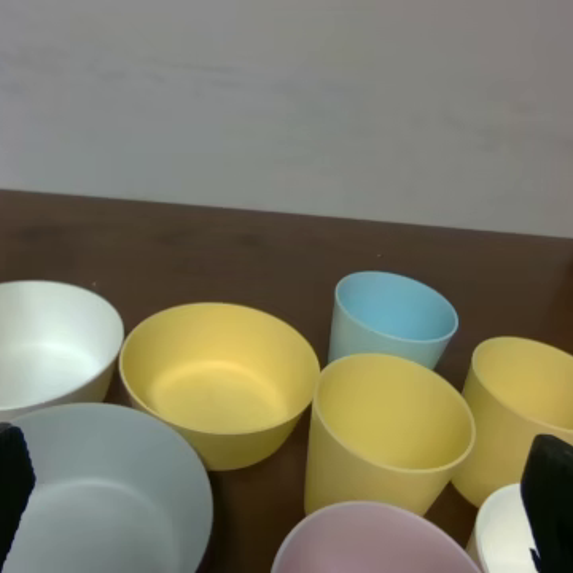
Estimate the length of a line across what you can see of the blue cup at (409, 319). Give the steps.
True size ≈ 7.6 cm
Edge pixels: (332, 315), (458, 323)
Apparent size = √((458 − 332)² + (323 − 315)²) = 126 px
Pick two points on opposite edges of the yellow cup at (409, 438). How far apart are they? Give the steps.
True size ≈ 7.2 cm
Edge pixels: (311, 430), (471, 443)
Apparent size = √((471 − 311)² + (443 − 430)²) = 161 px
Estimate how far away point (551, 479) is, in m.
0.083
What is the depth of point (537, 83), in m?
0.564
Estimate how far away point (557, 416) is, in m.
0.300
